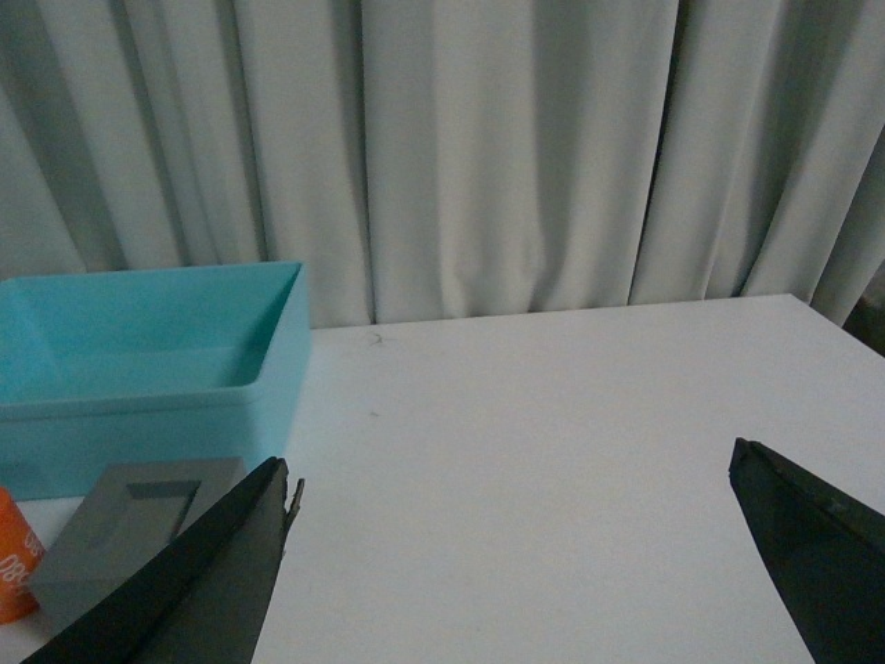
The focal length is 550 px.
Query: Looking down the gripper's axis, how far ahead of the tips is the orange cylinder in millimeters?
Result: 165 millimetres
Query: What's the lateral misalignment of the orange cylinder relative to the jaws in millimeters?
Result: left 283 millimetres
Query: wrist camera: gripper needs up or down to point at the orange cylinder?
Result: down
